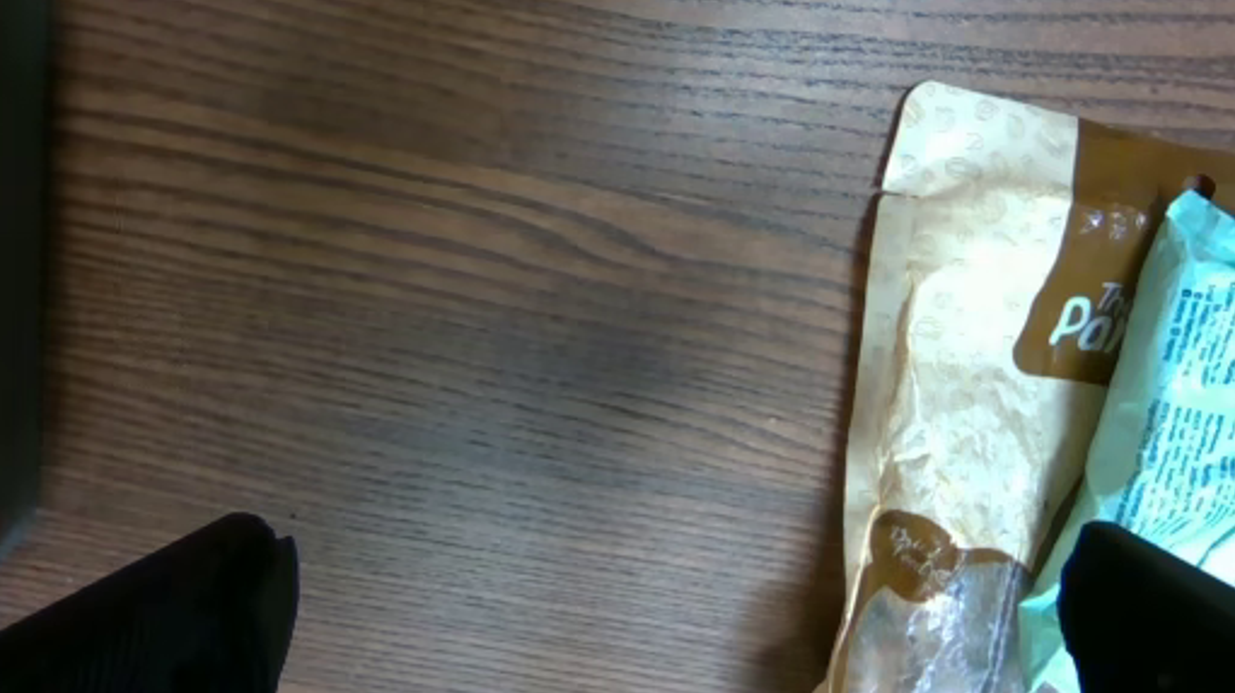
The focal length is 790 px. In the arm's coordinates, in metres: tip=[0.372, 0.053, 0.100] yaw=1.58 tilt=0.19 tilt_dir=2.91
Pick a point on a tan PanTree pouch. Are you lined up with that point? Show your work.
Tan PanTree pouch: at (1028, 196)
Where the gripper would land: (633, 304)
Error right in the image ≈ 0.094 m
Error up in the image ≈ 0.029 m
Image right, in the arm's axes = (cos(yaw), sin(yaw)) = (cos(1.58), sin(1.58)) = (-0.009, 1.000)
Image up, in the arm's axes = (-sin(yaw), cos(yaw)) = (-1.000, -0.009)
Move = error right · image right + error up · image up = 0.094 · (-0.009, 1.000) + 0.029 · (-1.000, -0.009) = (-0.030, 0.094) m
Target = tip + move = (0.372, 0.053) + (-0.030, 0.094) = (0.342, 0.147) m
Length of the move = √((-0.030)² + 0.094²) = 0.099 m
Lined up (within 0.02 m)? 0.099 ≥ 0.02, so no
